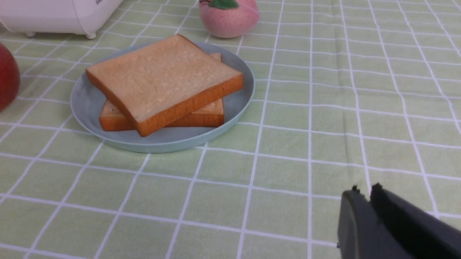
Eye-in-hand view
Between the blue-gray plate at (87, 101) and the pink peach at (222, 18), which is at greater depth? Comparing the pink peach at (222, 18) and the blue-gray plate at (87, 101), the more distant object is the pink peach.
